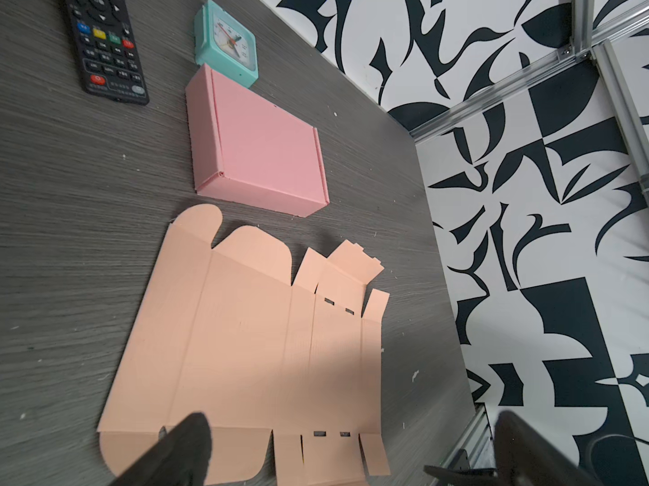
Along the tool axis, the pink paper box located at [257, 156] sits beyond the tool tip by 253 mm.
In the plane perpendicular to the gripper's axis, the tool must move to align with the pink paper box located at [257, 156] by 87 mm to the left and 37 mm up.
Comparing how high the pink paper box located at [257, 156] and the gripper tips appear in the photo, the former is higher.
